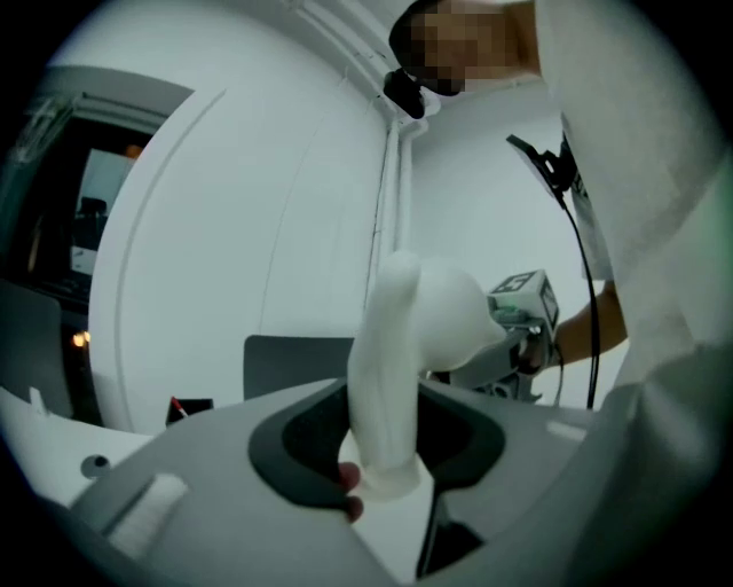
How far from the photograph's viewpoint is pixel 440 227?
0.988 m

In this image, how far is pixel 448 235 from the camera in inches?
37.43

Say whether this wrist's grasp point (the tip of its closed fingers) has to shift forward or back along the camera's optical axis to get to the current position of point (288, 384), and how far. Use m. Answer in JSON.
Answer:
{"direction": "forward", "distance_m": 0.243}

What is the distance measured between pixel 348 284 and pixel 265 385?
58.0 cm

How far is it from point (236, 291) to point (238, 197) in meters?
0.311

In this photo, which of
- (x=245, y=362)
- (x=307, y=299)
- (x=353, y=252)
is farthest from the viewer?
(x=353, y=252)

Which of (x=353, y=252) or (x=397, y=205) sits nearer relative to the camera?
(x=353, y=252)

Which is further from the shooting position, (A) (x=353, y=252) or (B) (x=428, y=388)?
(A) (x=353, y=252)

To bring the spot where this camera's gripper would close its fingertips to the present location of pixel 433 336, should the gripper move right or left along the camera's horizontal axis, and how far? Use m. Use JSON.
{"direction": "right", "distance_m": 0.032}

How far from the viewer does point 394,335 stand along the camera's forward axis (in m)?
0.089

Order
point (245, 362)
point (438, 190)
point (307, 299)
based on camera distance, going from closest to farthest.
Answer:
point (245, 362) < point (307, 299) < point (438, 190)

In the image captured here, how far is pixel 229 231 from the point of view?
17.31 inches

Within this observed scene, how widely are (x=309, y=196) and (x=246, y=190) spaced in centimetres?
25.8

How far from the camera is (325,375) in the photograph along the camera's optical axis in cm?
42.1

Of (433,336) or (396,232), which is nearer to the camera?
(433,336)

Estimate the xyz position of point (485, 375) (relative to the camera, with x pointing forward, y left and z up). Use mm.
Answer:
(127, -104, -73)

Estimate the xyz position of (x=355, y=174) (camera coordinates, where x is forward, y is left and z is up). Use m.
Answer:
(0.845, 0.067, 0.656)

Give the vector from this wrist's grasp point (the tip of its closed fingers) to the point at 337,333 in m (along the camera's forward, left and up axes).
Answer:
(0.670, 0.149, -0.131)

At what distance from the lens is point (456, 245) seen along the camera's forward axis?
0.914 meters

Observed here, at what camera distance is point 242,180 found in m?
0.445

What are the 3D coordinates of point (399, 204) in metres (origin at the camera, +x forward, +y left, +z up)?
(1.102, -0.215, 0.610)

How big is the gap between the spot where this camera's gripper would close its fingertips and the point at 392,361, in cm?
2.7

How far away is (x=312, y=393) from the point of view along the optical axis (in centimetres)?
8.6

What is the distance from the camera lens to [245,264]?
0.487m

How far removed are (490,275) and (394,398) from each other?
3.085 ft

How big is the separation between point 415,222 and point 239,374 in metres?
1.229

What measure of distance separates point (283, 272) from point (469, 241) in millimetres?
949
